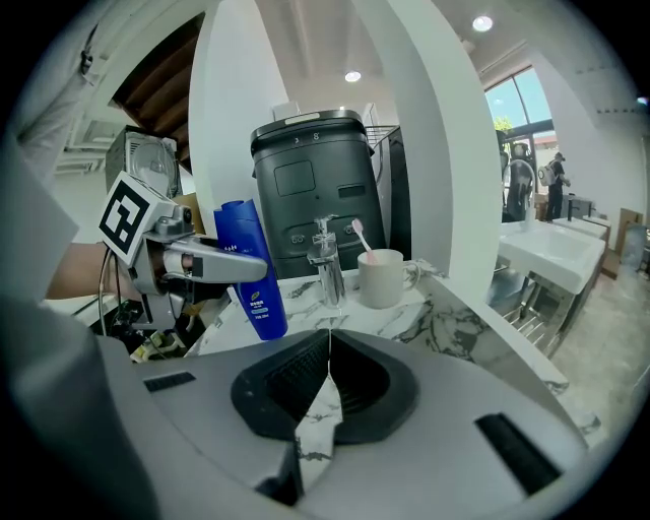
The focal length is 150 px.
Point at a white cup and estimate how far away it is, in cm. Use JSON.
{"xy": [384, 276], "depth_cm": 25.0}
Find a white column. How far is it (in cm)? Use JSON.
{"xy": [432, 152], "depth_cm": 32.3}
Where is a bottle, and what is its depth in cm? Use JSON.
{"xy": [266, 302], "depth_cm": 16.5}
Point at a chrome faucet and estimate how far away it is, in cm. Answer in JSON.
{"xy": [327, 266], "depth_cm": 27.7}
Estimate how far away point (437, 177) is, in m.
0.336
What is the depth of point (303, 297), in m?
0.343
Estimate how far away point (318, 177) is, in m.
0.576
